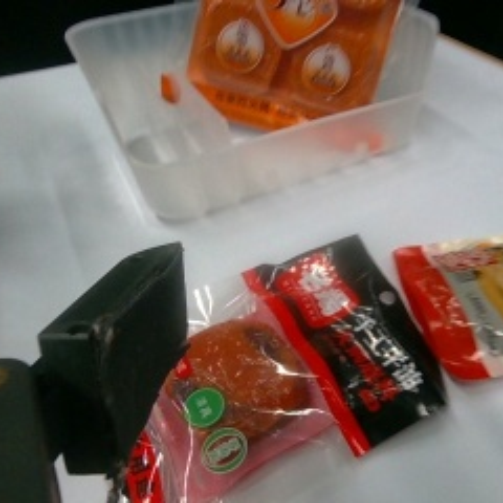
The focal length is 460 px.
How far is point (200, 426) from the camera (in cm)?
18.4
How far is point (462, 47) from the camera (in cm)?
52.9
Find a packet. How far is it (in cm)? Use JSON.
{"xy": [309, 361], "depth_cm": 20.8}
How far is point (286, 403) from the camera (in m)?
0.195
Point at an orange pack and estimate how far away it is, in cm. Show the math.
Location: (286, 55)
Edges: (189, 64), (382, 64)
Apparent size = 382 - 189 = 193 px
True size ~ 15.0 cm
Depth = focal length * true size / apparent size = 460 * 15.0 / 193 = 35.8 cm
